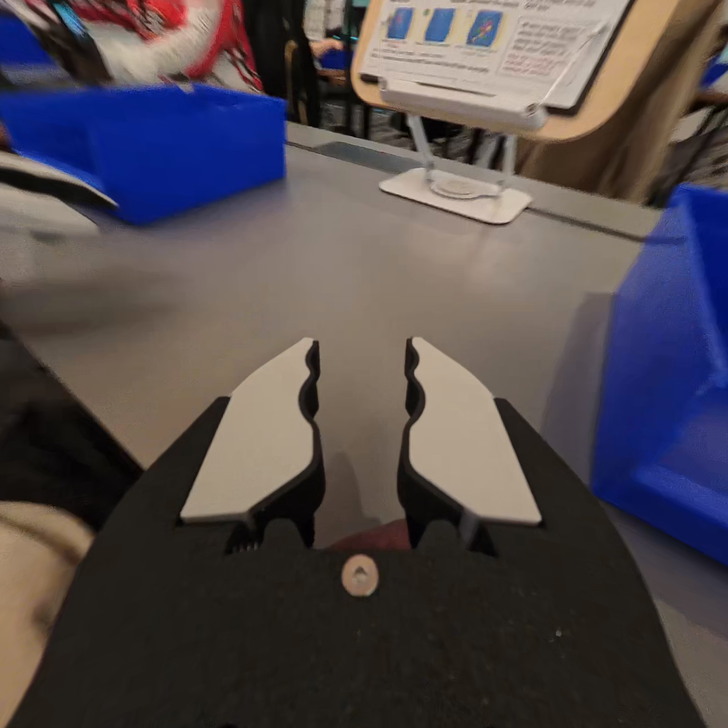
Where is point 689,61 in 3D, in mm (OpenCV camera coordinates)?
(1149, -1067, 1079)

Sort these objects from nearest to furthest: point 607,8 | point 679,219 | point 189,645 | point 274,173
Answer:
point 189,645
point 679,219
point 607,8
point 274,173

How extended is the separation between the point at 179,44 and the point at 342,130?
1.89 m

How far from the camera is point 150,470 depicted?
0.230 ft

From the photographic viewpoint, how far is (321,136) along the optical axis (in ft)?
2.44

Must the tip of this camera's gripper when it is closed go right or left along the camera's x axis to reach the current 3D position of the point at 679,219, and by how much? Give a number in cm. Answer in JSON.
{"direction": "right", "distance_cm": 22.4}

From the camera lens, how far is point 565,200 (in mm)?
531

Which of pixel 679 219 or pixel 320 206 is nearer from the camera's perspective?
pixel 679 219

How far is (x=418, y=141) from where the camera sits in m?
0.48

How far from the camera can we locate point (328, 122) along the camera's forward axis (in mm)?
3134

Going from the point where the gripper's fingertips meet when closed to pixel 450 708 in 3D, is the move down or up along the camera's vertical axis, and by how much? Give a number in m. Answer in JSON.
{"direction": "down", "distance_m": 0.052}

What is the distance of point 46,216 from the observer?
19.2 cm

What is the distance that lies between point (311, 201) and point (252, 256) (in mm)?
182

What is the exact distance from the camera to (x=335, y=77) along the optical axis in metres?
2.24

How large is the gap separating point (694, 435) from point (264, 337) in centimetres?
32.4

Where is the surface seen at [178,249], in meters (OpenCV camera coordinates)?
(-0.210, -0.129, 0.344)

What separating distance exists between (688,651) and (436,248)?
0.37 m

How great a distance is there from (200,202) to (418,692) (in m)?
0.52

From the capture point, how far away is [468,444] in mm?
78

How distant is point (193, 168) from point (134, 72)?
0.86m

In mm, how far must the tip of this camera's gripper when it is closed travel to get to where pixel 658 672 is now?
121

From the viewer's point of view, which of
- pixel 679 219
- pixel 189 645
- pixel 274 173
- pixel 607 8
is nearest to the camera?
pixel 189 645

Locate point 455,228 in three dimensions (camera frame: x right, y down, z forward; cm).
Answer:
(12.7, -18.8, 42.5)

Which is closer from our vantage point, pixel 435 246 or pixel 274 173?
pixel 435 246

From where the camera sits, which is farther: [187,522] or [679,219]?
[679,219]

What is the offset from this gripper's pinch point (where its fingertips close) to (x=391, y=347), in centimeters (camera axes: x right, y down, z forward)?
(2.4, -0.5, 11.3)

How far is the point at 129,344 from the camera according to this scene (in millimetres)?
239
